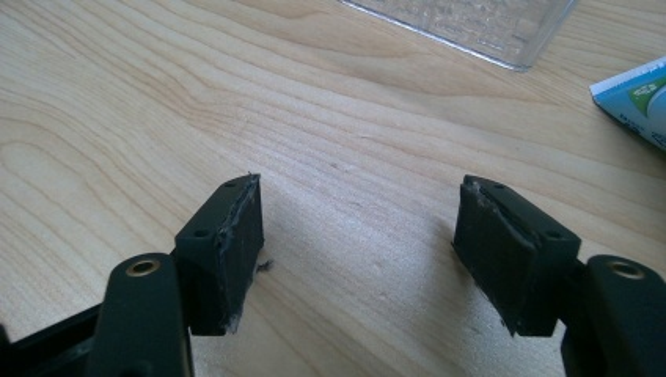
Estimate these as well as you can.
The spot at (38,324) vs the spot at (508,310): how much deeper into the scene is the first, in inches? Format: JSON

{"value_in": 0.9}

What depth would a depth sensor at the camera report for the tube seen at (640,101), in inches? Format: JSON

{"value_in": 4.6}

Answer this for the image: the spot at (338,139) closer to the camera than the spot at (347,32)? Format: JSON

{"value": true}

Determine whether the spot at (156,135) is positioned at a distance of less than 10in from the camera. Format: JSON

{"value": true}

